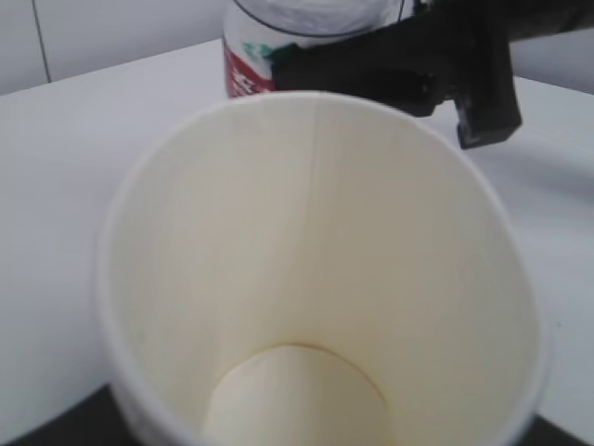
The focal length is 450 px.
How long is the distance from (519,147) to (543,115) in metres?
0.152

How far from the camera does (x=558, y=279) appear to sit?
12.99 inches

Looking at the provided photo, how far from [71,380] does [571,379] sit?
10.01 inches

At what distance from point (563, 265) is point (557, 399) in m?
0.136

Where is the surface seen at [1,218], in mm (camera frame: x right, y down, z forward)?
(-171, 5, 263)

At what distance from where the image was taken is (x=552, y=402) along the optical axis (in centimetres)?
23.8

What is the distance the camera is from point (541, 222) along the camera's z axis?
0.395m

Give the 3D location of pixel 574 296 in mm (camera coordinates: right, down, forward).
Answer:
(189, 60, 316)

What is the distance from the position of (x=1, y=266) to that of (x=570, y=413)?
0.301 metres

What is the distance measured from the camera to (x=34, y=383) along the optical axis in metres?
0.190

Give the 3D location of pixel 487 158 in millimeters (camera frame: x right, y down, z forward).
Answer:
(200, -55, 488)

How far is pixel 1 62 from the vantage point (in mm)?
423

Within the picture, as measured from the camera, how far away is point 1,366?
19.3cm

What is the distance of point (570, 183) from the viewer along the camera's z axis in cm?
47.0

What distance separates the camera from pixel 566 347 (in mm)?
275

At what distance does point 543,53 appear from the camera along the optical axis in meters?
0.711

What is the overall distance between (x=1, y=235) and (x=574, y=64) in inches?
30.19

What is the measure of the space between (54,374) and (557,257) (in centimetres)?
34.2
